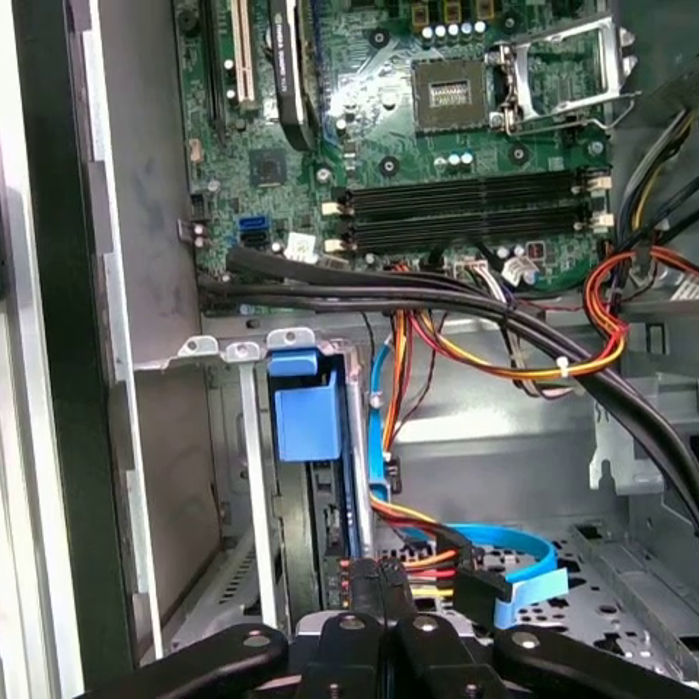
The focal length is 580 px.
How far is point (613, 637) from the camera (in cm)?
24.2
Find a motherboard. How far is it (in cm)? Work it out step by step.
Location: (347, 144)
Edge pixels: (185, 144), (607, 144)
Span in pixels = 607 − 185 = 422 px
Physical span ≈ 24.6 cm
Distance from the camera = focal length × physical span / span in pixels = 580 × 24.6 / 422 = 33.8 cm
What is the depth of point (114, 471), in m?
0.197
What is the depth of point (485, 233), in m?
0.329
